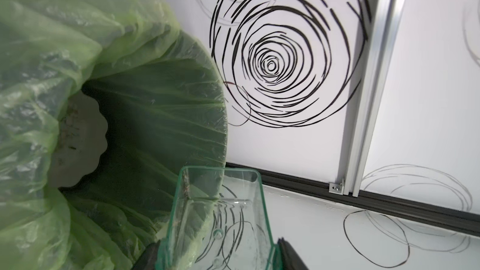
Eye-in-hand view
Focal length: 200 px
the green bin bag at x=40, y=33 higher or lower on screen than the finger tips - higher
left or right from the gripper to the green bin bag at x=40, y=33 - left
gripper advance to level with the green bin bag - 43 millimeters
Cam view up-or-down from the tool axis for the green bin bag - up
